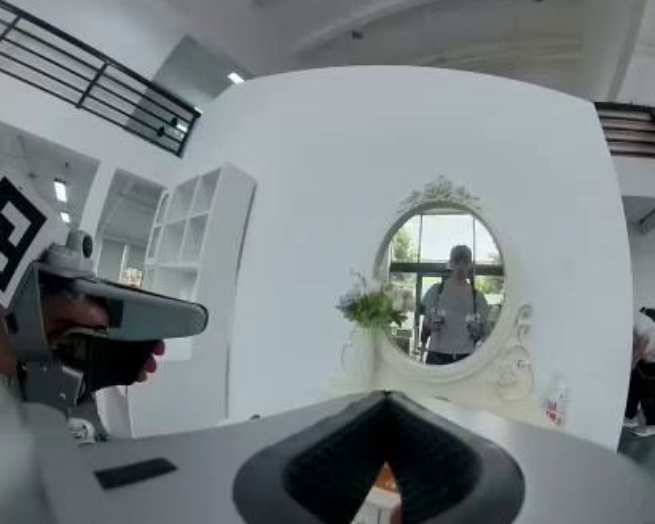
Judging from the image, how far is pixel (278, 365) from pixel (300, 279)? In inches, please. 17.5 inches.
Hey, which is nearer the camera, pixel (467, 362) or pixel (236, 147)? Pixel (467, 362).
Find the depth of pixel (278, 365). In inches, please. 46.1 inches.
